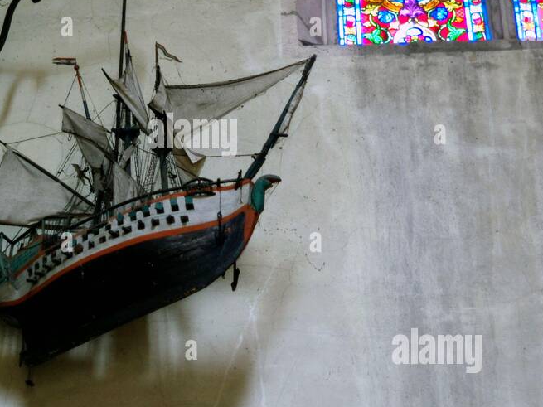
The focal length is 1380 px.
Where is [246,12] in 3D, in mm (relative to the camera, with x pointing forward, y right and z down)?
(5898, -106, -822)

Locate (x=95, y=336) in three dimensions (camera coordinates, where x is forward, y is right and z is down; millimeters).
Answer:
(4894, -627, 476)

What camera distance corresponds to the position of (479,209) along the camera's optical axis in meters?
5.40

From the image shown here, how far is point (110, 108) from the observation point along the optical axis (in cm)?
557

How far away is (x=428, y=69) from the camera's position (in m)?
5.74

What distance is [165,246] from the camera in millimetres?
4468

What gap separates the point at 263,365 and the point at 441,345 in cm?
66

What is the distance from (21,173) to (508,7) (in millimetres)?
2397

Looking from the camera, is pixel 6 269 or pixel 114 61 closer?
pixel 6 269

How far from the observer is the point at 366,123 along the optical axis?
5.60 m

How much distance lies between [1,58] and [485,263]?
2.19m

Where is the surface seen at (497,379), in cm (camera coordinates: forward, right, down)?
(504, 82, 63)

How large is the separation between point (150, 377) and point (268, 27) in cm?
166

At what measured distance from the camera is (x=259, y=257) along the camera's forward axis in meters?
5.29

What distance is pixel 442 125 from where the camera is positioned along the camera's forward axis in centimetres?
559

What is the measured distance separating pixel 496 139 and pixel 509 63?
1.27 ft

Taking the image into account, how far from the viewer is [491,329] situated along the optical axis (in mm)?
5140

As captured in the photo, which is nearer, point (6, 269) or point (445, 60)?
point (6, 269)

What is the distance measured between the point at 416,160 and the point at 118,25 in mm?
1401

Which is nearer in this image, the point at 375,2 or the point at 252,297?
the point at 252,297

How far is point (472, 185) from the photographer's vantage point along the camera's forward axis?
546 cm
